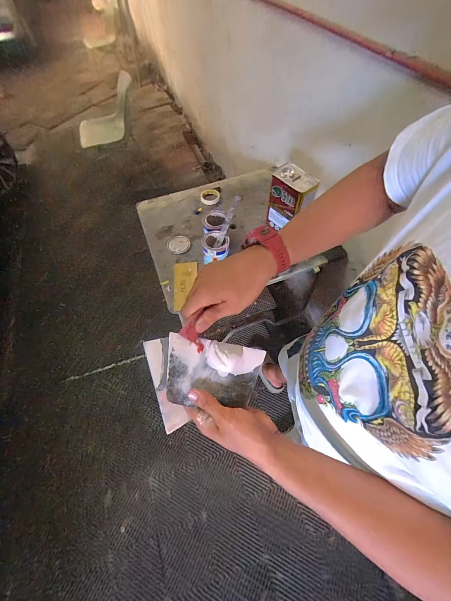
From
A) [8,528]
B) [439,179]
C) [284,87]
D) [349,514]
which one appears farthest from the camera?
[8,528]

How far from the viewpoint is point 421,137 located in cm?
30.9

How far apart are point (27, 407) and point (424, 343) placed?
166.8 cm

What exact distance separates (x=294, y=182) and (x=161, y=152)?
1846 millimetres

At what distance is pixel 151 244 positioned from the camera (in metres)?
1.135

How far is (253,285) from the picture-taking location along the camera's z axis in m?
0.364

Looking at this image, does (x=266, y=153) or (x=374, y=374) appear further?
(x=266, y=153)

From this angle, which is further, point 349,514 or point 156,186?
point 156,186

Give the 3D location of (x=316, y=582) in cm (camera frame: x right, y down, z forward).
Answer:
(37.9, 116.9, 108.8)

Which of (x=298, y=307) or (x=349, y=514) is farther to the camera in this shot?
(x=298, y=307)

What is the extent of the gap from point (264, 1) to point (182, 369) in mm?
1447

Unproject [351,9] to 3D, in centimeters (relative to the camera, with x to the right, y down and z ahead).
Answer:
(34.5, -80.0, 72.0)

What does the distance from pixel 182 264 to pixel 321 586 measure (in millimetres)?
1421

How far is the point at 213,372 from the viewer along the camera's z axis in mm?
384

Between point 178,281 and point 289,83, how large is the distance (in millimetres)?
801

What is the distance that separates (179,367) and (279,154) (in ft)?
4.095

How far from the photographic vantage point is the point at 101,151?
2.055 meters

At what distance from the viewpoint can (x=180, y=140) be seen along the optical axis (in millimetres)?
2528

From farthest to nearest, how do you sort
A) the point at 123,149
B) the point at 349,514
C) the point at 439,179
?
the point at 123,149
the point at 349,514
the point at 439,179

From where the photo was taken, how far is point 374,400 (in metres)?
0.290

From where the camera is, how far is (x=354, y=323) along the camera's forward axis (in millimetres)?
331

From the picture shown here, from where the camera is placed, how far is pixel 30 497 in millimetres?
1174

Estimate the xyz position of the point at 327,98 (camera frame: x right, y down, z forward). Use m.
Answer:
(0.381, -0.755, 0.978)
